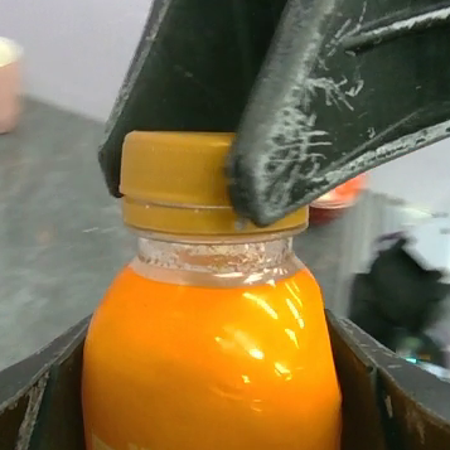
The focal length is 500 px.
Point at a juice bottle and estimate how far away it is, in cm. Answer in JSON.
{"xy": [212, 393], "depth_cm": 9.0}
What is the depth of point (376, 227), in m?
0.750
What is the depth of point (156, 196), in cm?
9.4
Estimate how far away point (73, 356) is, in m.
0.112
